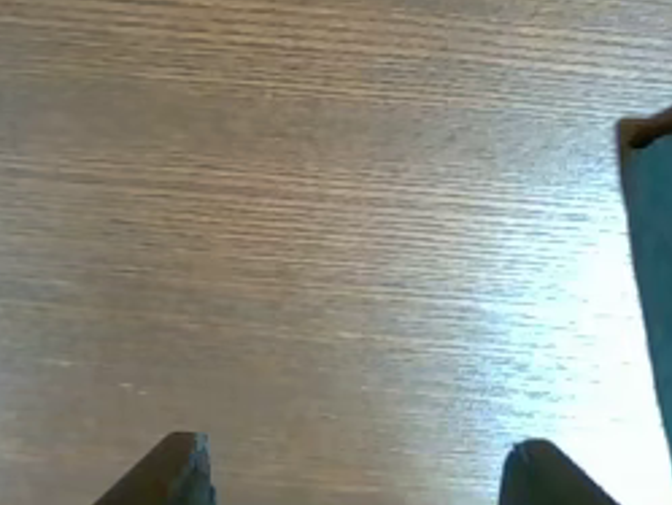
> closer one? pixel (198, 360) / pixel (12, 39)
pixel (12, 39)
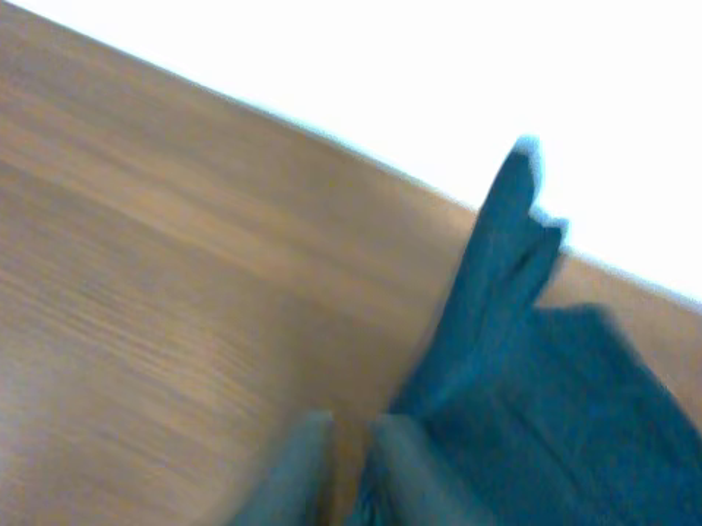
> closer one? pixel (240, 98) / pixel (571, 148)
pixel (571, 148)
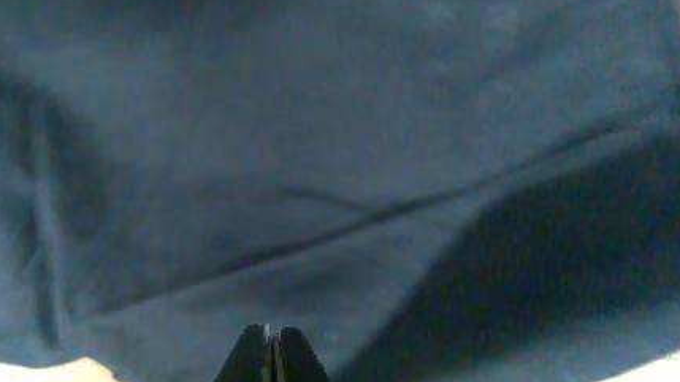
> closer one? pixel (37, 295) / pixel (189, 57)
pixel (189, 57)
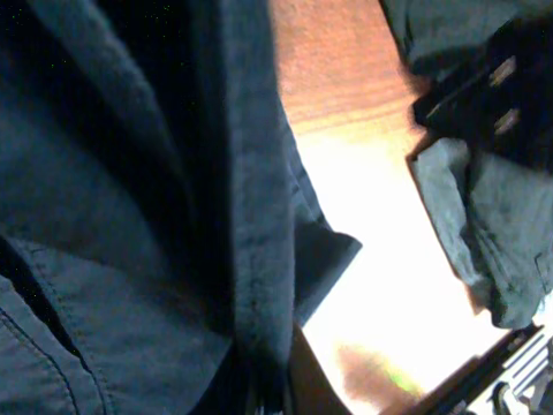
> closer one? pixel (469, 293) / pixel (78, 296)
pixel (78, 296)
